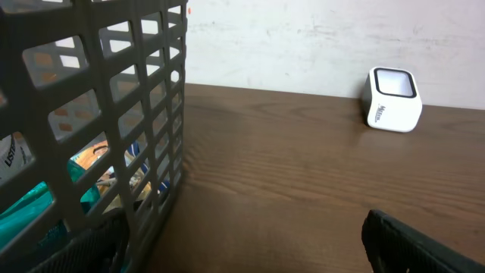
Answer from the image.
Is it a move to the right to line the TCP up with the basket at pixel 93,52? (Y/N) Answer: N
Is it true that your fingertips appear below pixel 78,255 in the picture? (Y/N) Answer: N
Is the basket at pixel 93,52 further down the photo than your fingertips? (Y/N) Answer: N
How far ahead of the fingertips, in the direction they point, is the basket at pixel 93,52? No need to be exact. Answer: 0.04 m
